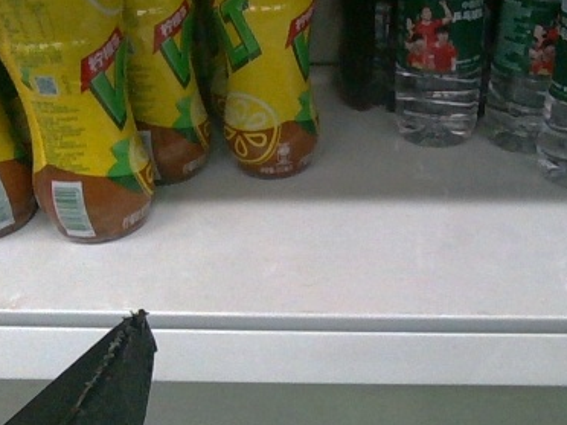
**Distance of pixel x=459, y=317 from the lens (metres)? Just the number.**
0.304

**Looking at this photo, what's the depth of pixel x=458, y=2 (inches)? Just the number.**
16.0

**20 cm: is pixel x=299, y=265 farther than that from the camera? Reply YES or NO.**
YES.

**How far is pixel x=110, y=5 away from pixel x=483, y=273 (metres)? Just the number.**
0.244

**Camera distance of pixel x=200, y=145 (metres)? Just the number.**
0.431

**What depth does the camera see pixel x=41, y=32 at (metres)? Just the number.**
0.306

